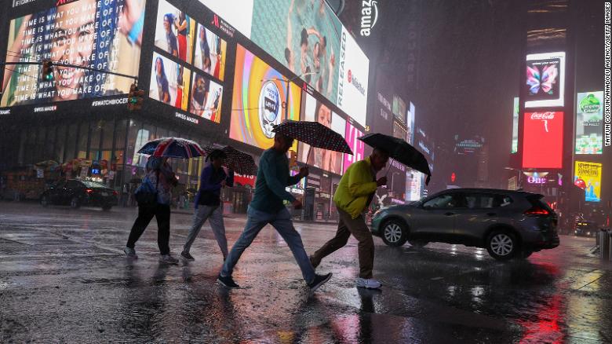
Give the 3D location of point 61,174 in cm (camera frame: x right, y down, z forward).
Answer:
(-1937, 22, 3703)

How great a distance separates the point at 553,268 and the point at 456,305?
18.4 feet

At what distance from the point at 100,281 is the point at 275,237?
26.3 feet

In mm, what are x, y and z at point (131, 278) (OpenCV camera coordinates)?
(-1937, 1180, 5184)

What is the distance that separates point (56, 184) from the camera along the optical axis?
24891mm

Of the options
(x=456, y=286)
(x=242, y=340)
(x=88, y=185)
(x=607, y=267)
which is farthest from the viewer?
(x=88, y=185)

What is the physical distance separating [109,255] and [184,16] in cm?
3359

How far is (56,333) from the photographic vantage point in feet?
10.0

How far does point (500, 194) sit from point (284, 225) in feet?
25.2

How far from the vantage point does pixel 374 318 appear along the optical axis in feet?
13.5

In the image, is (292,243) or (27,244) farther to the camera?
(27,244)

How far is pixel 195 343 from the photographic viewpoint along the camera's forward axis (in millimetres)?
3039

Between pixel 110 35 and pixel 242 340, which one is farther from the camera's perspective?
pixel 110 35

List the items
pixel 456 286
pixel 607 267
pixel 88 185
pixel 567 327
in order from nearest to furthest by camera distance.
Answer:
pixel 567 327 < pixel 456 286 < pixel 607 267 < pixel 88 185

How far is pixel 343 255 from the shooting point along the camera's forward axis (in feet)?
30.3

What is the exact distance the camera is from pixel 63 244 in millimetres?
7867

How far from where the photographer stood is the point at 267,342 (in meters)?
3.16

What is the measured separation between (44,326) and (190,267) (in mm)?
3157

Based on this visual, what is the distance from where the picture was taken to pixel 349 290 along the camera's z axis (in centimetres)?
537

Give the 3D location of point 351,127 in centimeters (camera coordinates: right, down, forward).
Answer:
(699, -687, 7238)

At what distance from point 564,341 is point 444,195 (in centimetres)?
796

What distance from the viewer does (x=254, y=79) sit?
4631 centimetres

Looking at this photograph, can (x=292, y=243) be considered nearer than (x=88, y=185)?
Yes
